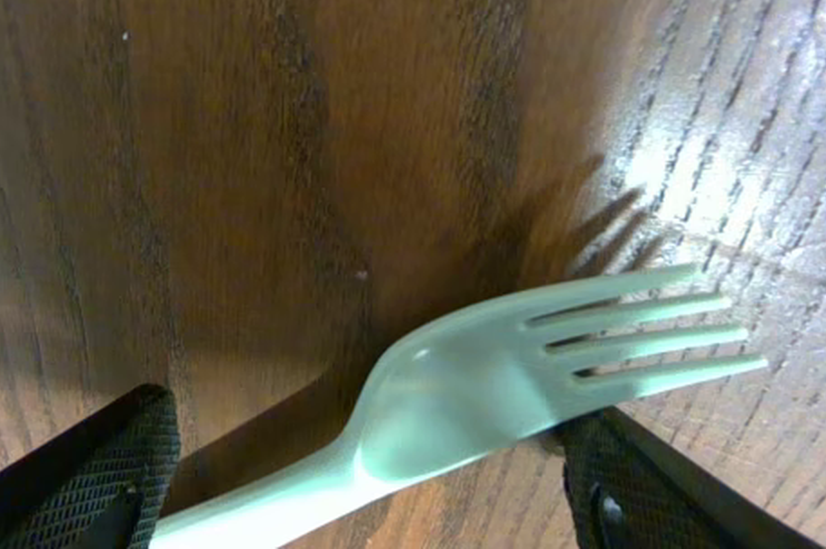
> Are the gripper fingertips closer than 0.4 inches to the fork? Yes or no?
no
